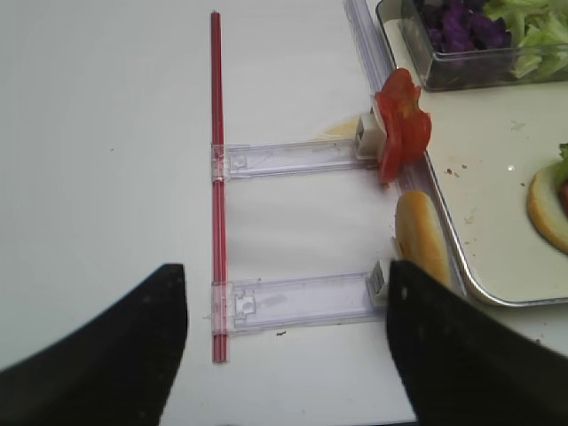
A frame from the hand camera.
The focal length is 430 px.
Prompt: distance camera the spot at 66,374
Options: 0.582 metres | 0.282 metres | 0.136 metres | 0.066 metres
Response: 0.066 metres

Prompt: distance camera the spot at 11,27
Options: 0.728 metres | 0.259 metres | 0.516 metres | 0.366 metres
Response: 0.516 metres

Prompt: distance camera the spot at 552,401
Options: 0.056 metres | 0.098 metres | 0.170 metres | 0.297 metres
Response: 0.056 metres

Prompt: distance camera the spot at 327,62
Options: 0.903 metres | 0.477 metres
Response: 0.477 metres

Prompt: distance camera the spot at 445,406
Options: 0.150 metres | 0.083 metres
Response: 0.083 metres

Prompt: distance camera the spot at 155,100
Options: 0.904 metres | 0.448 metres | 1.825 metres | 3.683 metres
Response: 0.448 metres

